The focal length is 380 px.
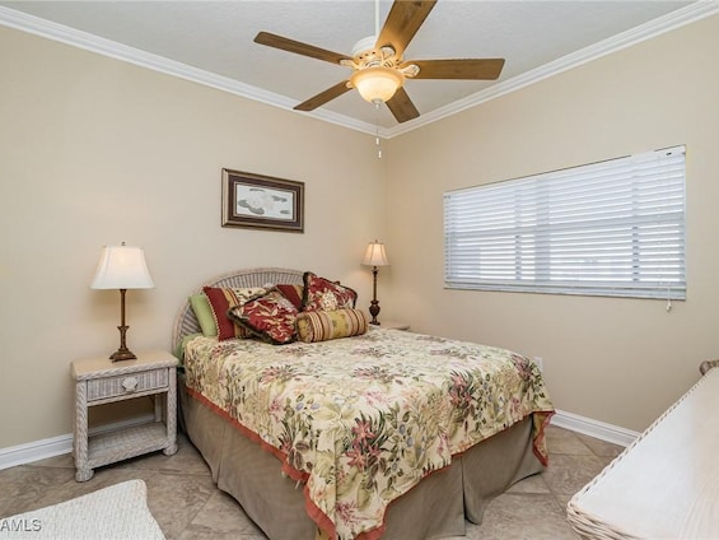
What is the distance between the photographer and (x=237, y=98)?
11.1ft

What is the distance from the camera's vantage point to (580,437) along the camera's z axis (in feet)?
9.23

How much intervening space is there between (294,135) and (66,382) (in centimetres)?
271

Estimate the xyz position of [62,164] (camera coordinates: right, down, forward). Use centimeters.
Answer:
(-198, -70, 258)

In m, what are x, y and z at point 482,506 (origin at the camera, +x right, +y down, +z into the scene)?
(0.63, 1.20, 1.96)

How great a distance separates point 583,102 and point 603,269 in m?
1.26

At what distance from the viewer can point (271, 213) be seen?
3.56 meters

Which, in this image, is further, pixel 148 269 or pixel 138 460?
pixel 148 269

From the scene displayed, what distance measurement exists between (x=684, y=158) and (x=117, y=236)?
385 centimetres

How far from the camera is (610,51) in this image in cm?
273

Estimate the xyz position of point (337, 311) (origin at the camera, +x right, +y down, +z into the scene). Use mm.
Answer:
(-161, 308, 2867)

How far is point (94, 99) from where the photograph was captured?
2.69 m

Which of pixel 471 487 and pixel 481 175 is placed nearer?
pixel 471 487

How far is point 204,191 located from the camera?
3.19 m

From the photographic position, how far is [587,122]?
9.40ft

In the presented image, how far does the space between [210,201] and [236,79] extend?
107 cm

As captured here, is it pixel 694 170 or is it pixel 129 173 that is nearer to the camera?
pixel 694 170

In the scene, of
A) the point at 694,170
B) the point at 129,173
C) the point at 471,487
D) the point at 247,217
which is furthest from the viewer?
the point at 247,217

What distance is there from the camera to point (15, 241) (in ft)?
7.95

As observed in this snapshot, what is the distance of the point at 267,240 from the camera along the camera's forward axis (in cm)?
358

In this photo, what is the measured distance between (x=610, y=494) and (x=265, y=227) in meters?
3.19

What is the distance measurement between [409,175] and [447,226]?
30.8 inches

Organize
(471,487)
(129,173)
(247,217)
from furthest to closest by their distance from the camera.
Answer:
(247,217) → (129,173) → (471,487)
